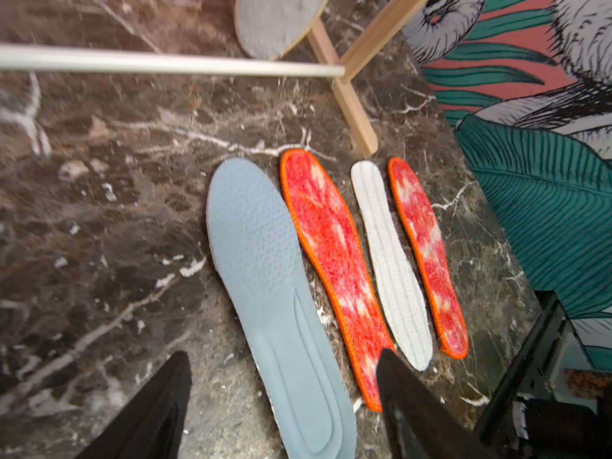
Query: Along the direction of approach, how far does the grey insole at (251, 230) lie ahead of the tips?
Result: The axial distance from the jaws to the grey insole at (251, 230) is 13.6 centimeters.
Query: If the gripper were to line up with the grey insole at (251, 230), would it shift left or right?
Result: To grasp the grey insole at (251, 230), the jaws have to slide left.
